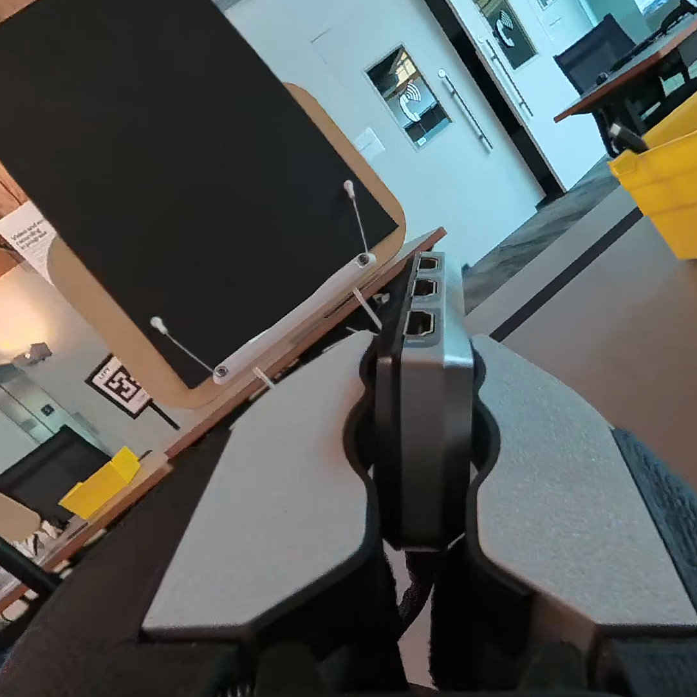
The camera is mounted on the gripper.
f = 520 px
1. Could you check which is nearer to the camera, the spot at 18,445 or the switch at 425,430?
From the camera's viewpoint, the closer of the spot at 18,445 and the switch at 425,430 is the switch at 425,430.
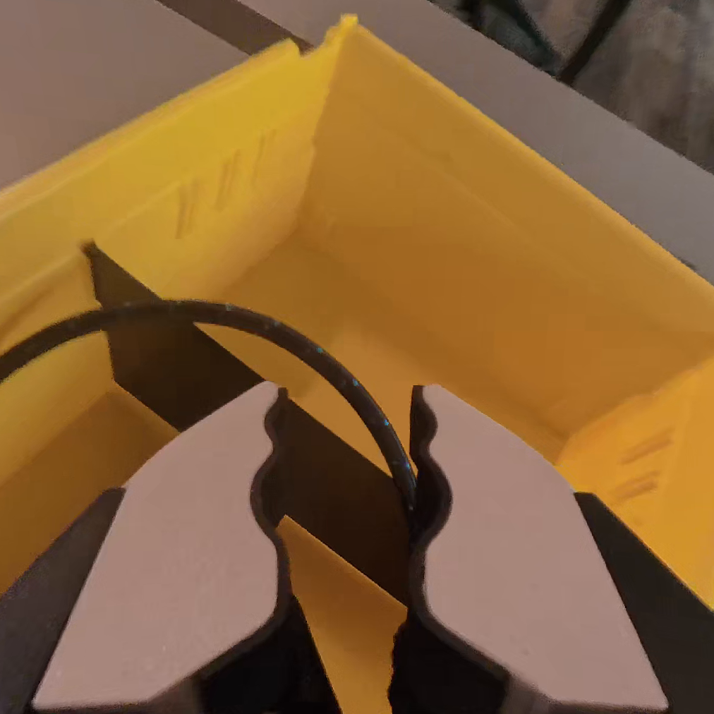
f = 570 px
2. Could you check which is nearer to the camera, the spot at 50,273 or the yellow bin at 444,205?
From the camera's viewpoint, the closer of the spot at 50,273 and the yellow bin at 444,205 is the spot at 50,273.
